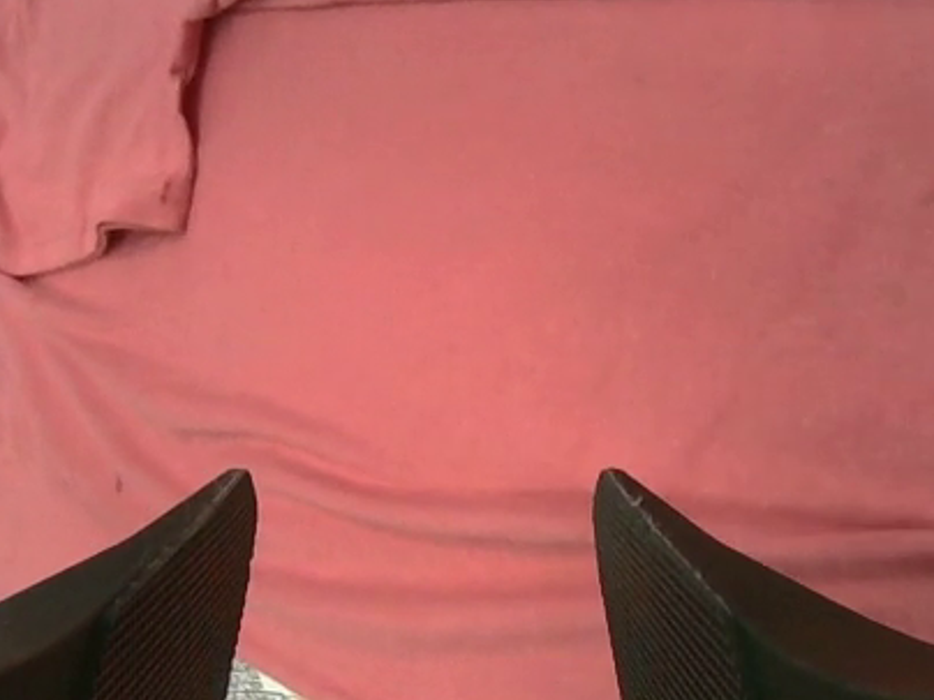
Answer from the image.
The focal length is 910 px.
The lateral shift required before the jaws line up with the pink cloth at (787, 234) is 9.5 centimetres right.
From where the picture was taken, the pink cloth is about 23.9 centimetres away.
